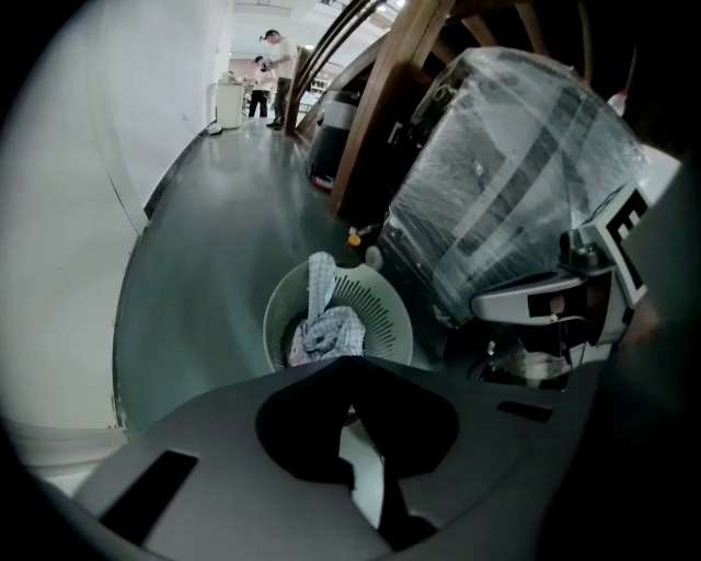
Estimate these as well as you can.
(1) how far away is the basket @ (387, 317) from the camera in this shot
(Unit: centimeters)
Solution: 46.2 cm.
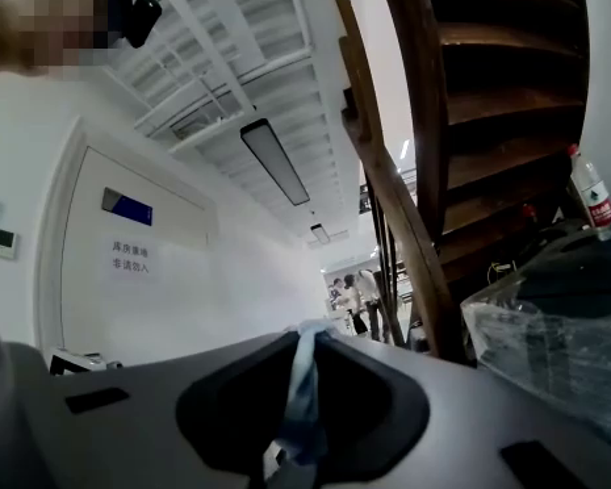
(2) how far away is point (178, 196) from the camera in this shot
(Unit: centimeters)
Solution: 113.6 cm.
